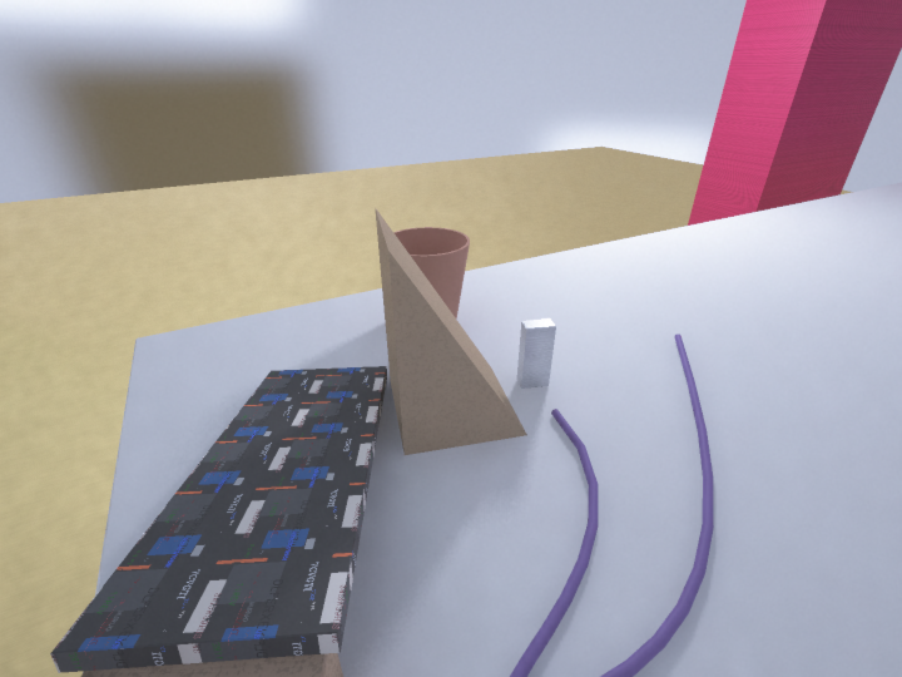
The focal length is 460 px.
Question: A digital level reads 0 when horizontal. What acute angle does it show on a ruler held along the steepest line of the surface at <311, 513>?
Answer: around 11 degrees

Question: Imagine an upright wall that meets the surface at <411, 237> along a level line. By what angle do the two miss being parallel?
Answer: around 9 degrees

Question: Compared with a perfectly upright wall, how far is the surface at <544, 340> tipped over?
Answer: around 0 degrees

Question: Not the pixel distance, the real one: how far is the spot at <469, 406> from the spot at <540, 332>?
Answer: around 0.10 meters

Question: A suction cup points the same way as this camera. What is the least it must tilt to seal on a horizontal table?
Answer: around 59 degrees

